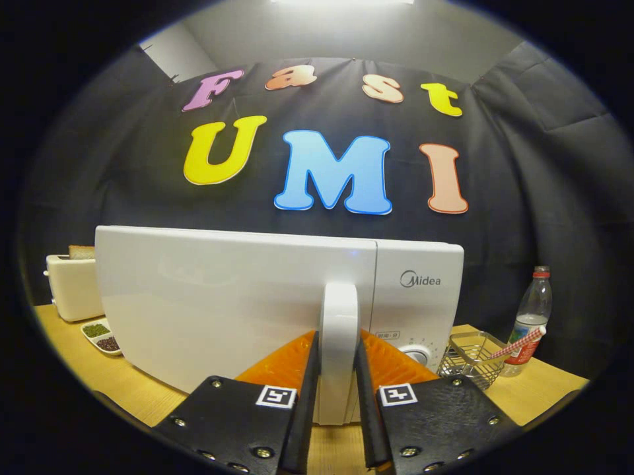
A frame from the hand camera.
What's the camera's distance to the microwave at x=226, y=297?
5.1 inches
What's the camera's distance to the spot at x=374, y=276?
5.0 inches
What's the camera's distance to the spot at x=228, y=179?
24.7 inches
